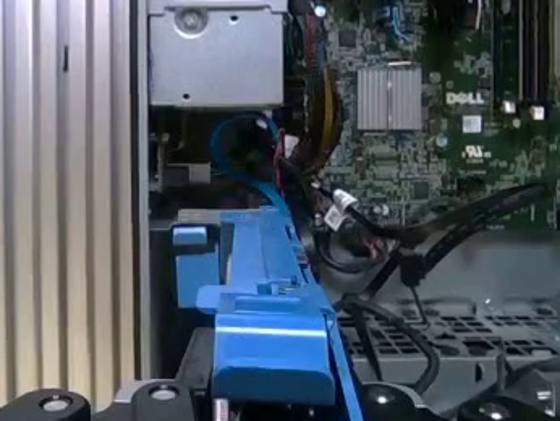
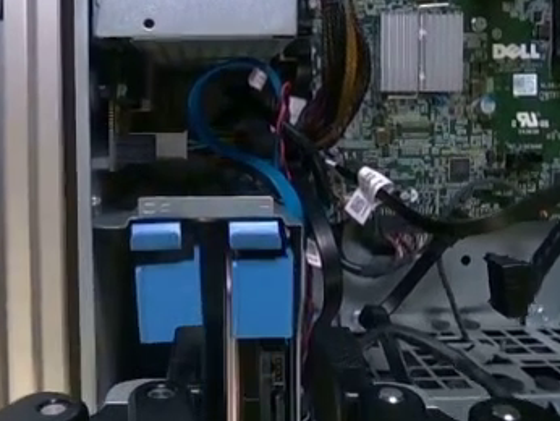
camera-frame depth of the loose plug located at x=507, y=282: 16.9cm
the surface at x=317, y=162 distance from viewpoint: 27.2cm
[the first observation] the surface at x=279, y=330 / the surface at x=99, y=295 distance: 37.4cm
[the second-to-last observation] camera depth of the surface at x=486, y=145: 46.2cm
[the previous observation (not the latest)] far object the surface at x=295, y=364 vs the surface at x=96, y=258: The surface at x=96, y=258
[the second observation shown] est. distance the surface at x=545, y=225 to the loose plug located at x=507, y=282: 23.5cm
